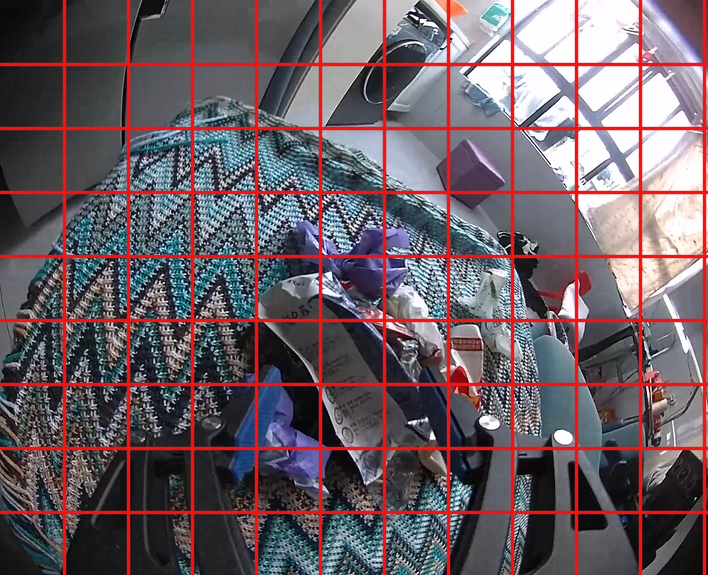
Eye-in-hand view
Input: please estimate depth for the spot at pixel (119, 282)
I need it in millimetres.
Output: ~131 mm.
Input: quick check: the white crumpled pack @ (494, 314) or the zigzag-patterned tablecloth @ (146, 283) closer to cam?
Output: The zigzag-patterned tablecloth.
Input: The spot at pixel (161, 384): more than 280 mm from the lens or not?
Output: No.
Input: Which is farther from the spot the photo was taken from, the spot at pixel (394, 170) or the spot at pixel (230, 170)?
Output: The spot at pixel (394, 170).
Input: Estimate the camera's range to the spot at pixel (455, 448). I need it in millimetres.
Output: ~70 mm.
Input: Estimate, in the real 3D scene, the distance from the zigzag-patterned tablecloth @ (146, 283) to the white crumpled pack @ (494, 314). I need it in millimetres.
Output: ~324 mm.
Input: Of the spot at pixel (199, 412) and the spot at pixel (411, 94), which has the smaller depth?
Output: The spot at pixel (199, 412).
